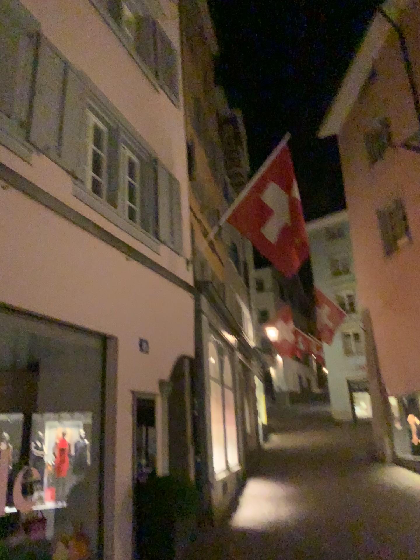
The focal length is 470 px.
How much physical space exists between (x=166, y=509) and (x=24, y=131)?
377cm

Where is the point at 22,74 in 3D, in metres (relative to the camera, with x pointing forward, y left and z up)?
(4.16, 1.67, 1.78)

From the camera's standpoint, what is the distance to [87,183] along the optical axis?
4.84 m

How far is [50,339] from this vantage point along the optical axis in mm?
4277

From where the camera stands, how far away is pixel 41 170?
4.18 meters

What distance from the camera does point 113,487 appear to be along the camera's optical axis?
4.47 metres

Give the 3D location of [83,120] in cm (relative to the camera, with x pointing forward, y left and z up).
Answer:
(489, 132, 162)

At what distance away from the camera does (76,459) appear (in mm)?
4500

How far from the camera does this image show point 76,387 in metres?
4.64

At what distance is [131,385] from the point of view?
16.2 feet

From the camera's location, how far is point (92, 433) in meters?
4.70

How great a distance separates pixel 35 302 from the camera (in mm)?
3869

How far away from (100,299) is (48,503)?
1880 mm

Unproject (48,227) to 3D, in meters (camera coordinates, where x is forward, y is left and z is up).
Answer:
(4.16, 1.44, 0.42)
